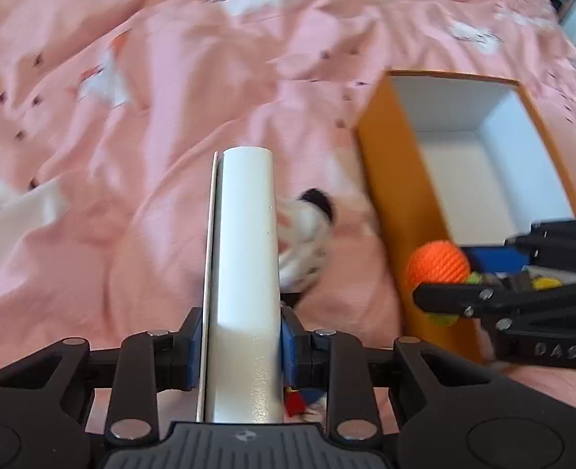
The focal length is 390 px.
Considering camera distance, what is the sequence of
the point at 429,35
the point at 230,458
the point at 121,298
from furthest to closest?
1. the point at 429,35
2. the point at 121,298
3. the point at 230,458

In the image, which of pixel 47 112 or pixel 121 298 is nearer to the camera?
pixel 121 298

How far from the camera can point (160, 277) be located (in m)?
0.275

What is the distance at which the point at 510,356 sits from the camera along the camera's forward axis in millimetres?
159

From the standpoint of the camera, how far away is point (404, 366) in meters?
0.088

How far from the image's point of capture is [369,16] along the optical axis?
1.810 ft

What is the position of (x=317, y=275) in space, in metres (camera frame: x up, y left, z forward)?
(-0.034, -0.025, 0.326)

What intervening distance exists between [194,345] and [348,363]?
0.157 feet

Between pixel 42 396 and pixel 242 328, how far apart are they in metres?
0.073

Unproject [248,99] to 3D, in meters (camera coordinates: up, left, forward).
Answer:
(0.147, 0.042, 0.401)

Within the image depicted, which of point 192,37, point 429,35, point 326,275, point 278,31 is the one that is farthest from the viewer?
point 429,35

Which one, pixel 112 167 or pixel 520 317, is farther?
pixel 112 167

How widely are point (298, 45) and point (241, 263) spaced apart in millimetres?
448

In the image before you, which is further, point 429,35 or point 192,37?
point 429,35

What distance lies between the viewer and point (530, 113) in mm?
396

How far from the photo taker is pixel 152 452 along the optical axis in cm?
5.2

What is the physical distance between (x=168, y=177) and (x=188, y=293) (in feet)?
0.329

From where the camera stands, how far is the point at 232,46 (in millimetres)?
430

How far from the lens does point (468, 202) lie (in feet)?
1.485

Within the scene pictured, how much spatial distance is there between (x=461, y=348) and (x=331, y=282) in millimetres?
135

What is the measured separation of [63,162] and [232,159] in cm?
24.4

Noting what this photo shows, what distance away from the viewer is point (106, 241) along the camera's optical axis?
0.945ft

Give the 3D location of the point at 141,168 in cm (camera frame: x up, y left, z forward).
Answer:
(6.0, 13.3, 33.0)
